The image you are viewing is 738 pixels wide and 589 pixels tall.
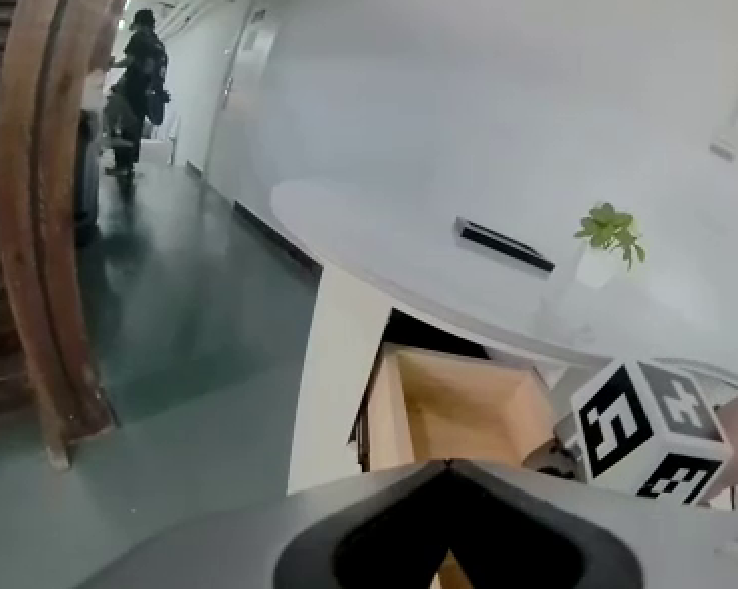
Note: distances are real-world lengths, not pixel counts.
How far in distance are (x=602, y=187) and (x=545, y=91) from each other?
447 mm

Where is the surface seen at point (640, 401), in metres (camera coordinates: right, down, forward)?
(0.147, 0.060, 0.118)

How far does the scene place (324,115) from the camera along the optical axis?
1.823 m

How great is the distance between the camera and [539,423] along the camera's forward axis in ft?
1.088

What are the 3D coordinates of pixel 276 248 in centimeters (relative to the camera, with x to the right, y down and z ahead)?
(-69.0, -34.2, 230.1)

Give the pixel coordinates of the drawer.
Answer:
(459, 403)

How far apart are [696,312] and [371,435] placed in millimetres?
1093

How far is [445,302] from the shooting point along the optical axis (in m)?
0.181

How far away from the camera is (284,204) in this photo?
0.928 ft

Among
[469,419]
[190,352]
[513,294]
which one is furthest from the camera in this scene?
[190,352]

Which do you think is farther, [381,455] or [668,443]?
[381,455]

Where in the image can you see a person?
(137, 85)

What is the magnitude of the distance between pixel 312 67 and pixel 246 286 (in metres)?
1.537

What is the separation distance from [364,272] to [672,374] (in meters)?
0.216

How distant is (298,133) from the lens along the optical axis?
2.034 m

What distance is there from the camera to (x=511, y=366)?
362mm

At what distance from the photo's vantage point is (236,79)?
2.847m

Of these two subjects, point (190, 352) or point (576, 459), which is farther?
point (190, 352)

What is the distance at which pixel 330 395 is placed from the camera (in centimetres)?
39.3
